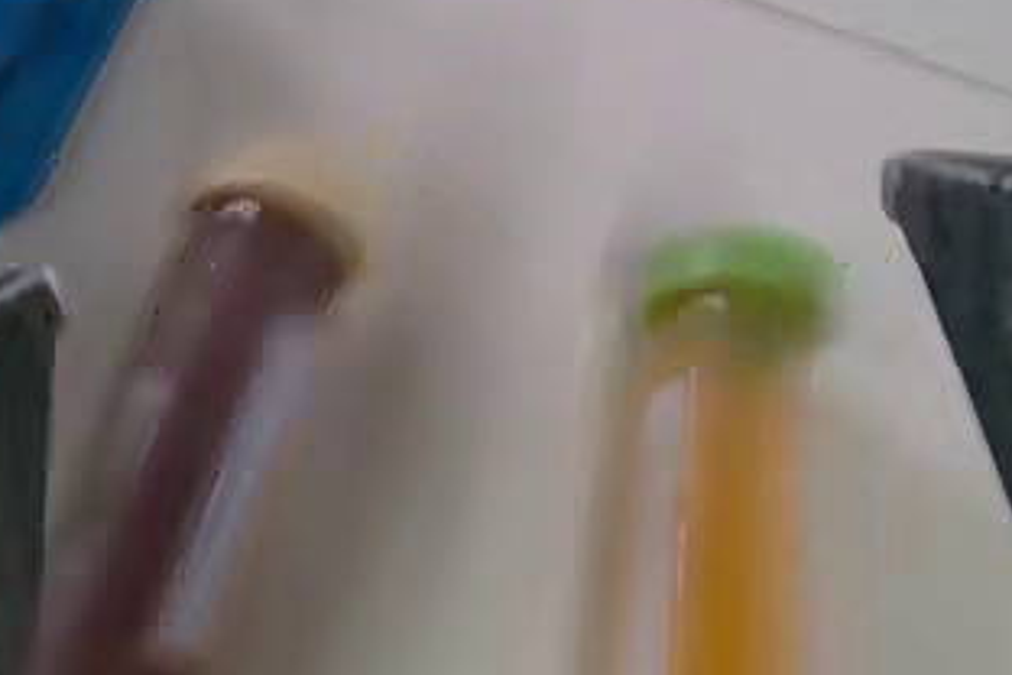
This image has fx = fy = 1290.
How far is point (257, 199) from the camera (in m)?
0.221
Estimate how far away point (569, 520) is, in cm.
21.9
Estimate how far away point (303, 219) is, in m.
0.223
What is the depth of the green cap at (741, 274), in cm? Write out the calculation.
Physical span ≈ 1.8 cm
Endpoints: (736, 323), (747, 229)
Apparent span = √((747 - 736)² + (323 - 229)²) = 95 px
Depth = focal length × physical span / apparent span = 1290 × 1.8 / 95 = 24.4 cm
